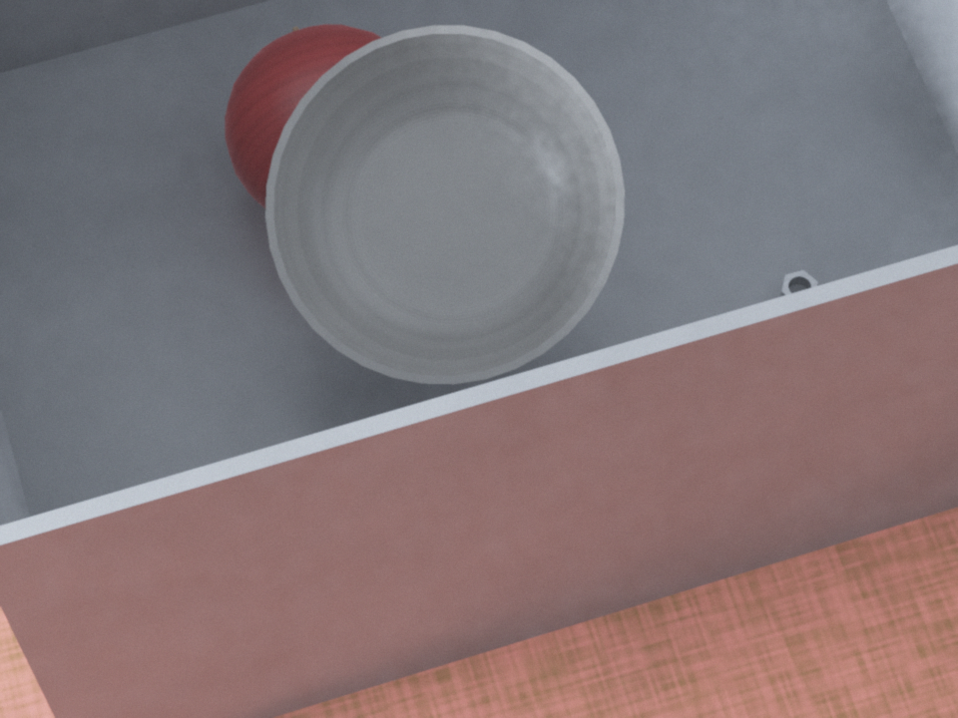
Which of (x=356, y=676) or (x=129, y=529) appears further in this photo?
(x=356, y=676)

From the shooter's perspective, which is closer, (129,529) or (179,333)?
(129,529)

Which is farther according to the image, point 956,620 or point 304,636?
point 956,620

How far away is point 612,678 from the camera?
94.8cm

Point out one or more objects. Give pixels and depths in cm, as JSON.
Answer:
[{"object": "bowl", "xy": [445, 204], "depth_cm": 96.0}]

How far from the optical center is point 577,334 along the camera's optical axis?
1005mm

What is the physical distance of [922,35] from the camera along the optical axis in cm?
103.9

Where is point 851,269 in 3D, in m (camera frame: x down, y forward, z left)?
(-0.035, 1.017, -0.145)

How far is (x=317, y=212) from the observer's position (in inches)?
37.65

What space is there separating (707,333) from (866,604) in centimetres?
23.3

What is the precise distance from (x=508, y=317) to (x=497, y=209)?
41 millimetres

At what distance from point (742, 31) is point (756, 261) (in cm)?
10.6

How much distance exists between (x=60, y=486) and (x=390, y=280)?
147 mm

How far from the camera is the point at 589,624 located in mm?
957

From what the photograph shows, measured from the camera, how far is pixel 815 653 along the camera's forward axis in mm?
952

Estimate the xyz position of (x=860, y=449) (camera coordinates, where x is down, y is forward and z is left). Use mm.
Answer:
(31, 888, -130)

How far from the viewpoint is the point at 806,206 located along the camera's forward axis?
1.03 meters

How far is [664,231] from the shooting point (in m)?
1.02
